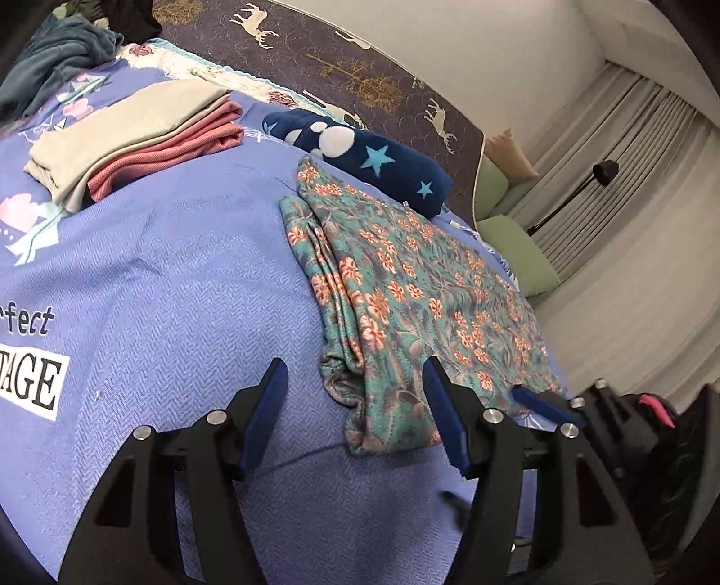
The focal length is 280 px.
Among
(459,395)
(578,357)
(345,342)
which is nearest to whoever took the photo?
(459,395)

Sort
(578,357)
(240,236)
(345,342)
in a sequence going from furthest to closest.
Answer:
1. (578,357)
2. (240,236)
3. (345,342)

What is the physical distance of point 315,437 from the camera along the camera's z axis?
0.356ft

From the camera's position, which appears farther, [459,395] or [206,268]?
[206,268]

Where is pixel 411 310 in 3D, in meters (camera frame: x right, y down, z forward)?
(0.039, 0.012, 0.195)

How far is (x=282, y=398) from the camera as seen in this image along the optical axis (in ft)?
0.341

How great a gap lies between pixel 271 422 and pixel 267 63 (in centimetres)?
108.3

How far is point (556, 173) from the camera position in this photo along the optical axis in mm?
1292

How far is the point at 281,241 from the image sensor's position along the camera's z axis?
0.596 feet

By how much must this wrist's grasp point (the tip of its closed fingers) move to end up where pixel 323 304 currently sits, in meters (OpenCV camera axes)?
(-0.019, -0.028, 0.021)

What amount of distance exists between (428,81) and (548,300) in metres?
1.328

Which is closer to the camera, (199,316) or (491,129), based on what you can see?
(199,316)

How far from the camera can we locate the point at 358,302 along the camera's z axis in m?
0.142

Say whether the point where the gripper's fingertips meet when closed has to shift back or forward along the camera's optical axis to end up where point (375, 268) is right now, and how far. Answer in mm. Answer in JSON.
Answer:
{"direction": "forward", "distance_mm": 63}

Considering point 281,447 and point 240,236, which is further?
point 240,236

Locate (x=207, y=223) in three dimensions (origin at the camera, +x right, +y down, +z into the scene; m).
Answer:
(-0.097, -0.044, 0.156)

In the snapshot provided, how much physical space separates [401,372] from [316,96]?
0.949 metres

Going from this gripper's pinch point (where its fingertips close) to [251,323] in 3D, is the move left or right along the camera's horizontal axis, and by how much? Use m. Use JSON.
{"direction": "left", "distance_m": 0.052}

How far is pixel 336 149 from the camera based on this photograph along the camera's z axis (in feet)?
1.397

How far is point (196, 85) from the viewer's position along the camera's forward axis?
0.704 ft

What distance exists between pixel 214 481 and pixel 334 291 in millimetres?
113

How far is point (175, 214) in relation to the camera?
0.483 ft

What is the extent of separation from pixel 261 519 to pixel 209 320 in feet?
0.302

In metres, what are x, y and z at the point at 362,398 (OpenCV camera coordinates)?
(0.003, 0.050, 0.123)

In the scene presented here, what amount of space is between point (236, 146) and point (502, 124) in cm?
170.2

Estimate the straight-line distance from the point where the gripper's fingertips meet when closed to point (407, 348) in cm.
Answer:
4.7

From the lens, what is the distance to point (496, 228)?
1387mm
